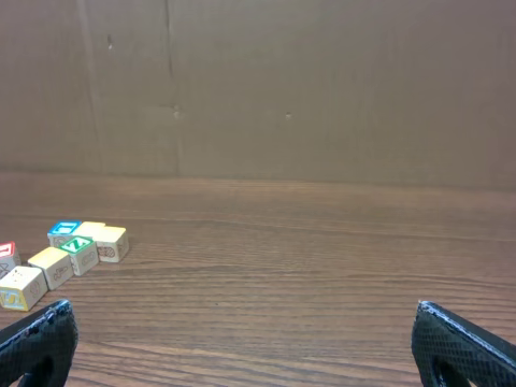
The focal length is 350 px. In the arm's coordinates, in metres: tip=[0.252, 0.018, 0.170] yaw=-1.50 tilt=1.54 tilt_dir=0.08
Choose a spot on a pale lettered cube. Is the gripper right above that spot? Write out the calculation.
Pale lettered cube: pixel (22, 286)
Spot straight below the gripper: below the picture
Offset right in the picture ~ -0.213 m
Offset up in the picture ~ 0.186 m
Picture right, in the arm's axes = (cos(yaw), sin(yaw)) = (cos(-1.50), sin(-1.50)) = (0.071, -0.997)
Picture up, in the arm's axes = (-sin(yaw), cos(yaw)) = (0.997, 0.071)
Move = offset right * picture right + offset up * picture up = -0.213 * (0.071, -0.997) + 0.186 * (0.997, 0.071) = (0.170, 0.226) m
New position = tip + move = (0.252, 0.018) + (0.170, 0.226) = (0.422, 0.244) m
Length of the move = sqrt(0.170**2 + 0.226**2) = 0.283 m
Lined up (within 0.02 m)? 0.283 >= 0.02, so no
